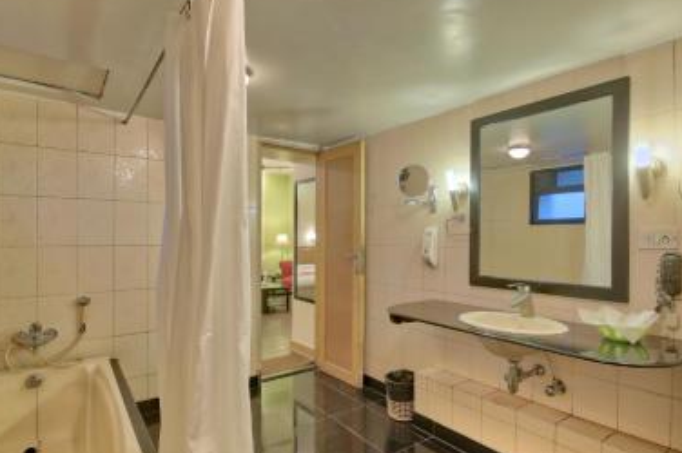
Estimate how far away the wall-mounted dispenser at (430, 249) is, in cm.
266.7
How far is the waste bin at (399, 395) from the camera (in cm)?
270.7
